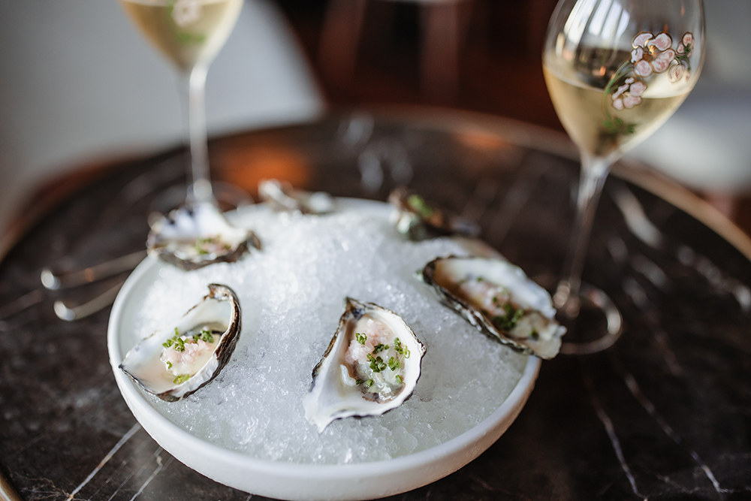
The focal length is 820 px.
Input: Camera-to-wine glass stem at [581, 231] range?
Output: 47.6 cm
Input: Is it the wine glass foot at [589, 322] or the oyster at [498, 301] that's closer to the camera?
Output: The oyster
Input: Before I go further, how long is the oyster at [498, 301]?
Output: 7.3 cm
Input: how long the wine glass stem at [581, 231] is?
Output: 9.2 cm
